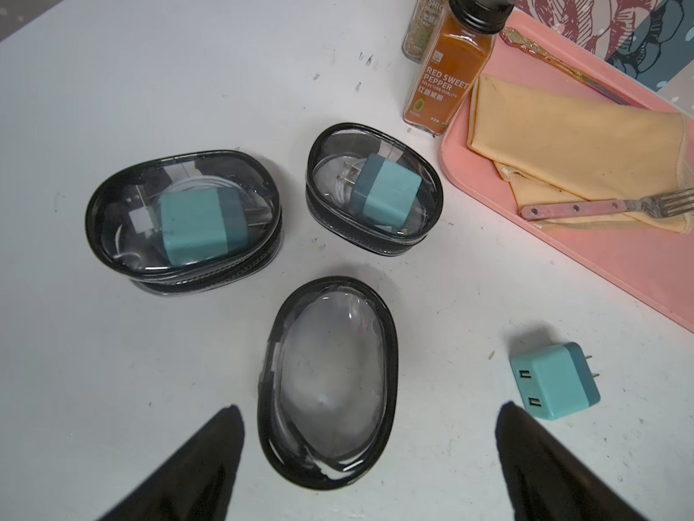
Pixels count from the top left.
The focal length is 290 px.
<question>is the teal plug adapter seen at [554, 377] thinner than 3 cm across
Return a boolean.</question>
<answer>False</answer>
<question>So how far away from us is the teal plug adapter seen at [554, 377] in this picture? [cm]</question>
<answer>20.4 cm.</answer>
